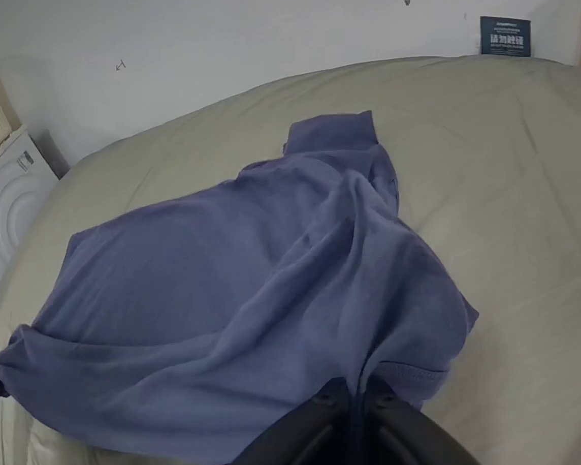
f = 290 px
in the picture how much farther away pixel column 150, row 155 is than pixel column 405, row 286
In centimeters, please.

Approximately 56.1 centimetres

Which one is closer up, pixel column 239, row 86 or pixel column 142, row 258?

Pixel column 142, row 258

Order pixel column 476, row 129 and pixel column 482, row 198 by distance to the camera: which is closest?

Pixel column 482, row 198

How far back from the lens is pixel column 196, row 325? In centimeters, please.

Approximately 24.2 centimetres

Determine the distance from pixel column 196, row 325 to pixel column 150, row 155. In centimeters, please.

Approximately 59.2 centimetres

